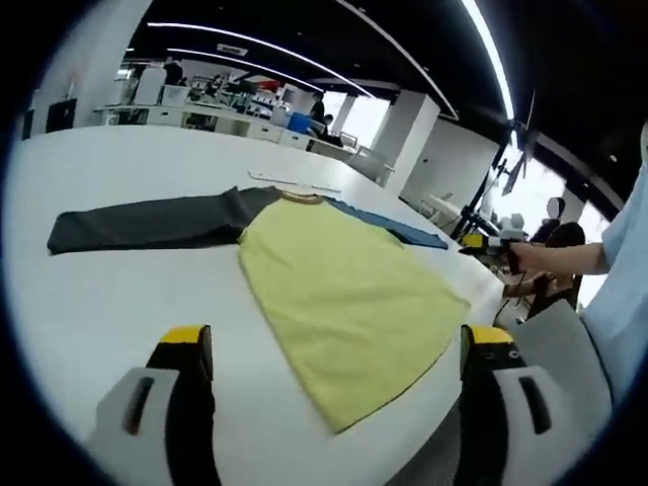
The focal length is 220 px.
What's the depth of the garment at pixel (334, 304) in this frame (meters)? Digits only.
0.236
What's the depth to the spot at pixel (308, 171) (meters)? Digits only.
0.735
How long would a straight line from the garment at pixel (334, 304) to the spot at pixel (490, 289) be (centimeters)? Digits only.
54.2
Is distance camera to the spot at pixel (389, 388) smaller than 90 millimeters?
nope
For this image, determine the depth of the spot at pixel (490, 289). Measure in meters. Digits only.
0.500
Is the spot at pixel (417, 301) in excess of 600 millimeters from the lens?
nope
